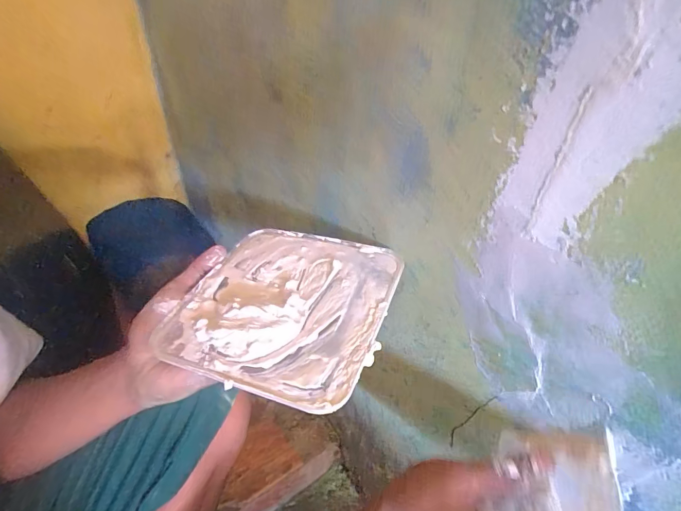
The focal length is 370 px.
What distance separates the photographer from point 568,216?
199mm

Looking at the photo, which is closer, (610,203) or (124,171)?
(610,203)

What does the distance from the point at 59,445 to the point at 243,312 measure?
0.22 metres

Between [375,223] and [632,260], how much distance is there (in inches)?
8.08

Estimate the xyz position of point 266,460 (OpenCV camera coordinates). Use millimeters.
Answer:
(-121, 334, 598)

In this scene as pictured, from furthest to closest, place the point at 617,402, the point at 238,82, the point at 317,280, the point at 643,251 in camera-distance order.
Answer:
the point at 238,82 → the point at 317,280 → the point at 617,402 → the point at 643,251

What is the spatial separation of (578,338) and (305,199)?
31.7 cm

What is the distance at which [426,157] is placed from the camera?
27.4 cm

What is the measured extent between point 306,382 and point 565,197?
0.19 m

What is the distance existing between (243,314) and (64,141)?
94.0cm

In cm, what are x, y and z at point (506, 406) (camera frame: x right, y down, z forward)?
(12.8, 11.6, 28.2)

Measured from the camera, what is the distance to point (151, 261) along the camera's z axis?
93.9 cm

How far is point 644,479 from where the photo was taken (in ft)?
0.69

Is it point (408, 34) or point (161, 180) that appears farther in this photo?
point (161, 180)

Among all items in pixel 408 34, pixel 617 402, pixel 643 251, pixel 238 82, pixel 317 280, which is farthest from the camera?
pixel 238 82

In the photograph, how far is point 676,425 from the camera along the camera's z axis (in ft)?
0.61

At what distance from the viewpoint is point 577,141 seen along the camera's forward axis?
0.18 m

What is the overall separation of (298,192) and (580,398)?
0.34 metres

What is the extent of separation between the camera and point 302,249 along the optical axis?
1.142 feet

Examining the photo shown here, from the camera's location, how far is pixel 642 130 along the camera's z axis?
0.532ft

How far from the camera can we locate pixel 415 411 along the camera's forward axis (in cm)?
40.1

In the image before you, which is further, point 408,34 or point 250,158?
point 250,158

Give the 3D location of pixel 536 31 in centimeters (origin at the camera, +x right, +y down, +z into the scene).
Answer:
(9.9, -11.3, 18.5)
